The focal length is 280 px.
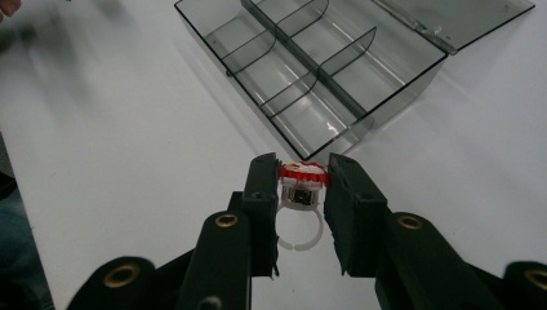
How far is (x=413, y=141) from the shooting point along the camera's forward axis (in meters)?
0.211

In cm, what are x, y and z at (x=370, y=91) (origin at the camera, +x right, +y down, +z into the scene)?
(8.1, -5.2, 23.1)

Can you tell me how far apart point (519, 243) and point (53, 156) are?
370 mm

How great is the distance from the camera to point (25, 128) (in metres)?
0.273

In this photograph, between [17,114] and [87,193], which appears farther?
[17,114]

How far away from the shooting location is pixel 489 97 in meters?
0.214

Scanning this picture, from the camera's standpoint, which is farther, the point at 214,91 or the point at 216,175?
the point at 214,91

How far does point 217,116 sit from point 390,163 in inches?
5.74

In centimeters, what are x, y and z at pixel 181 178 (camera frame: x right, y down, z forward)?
(-7.5, 2.0, 22.9)

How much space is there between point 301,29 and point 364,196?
9.00 inches

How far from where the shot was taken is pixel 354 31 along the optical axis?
0.254 meters

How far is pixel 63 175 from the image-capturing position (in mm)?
247

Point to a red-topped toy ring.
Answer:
[302, 184]

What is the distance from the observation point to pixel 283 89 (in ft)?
0.800

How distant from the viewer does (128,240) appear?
21.6cm

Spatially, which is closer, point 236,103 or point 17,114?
point 236,103

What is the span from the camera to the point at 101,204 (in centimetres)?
23.1

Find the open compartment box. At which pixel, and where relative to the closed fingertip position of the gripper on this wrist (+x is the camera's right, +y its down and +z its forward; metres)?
(310,78), offset (0.022, -0.070, 0.122)

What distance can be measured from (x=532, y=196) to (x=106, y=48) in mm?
394
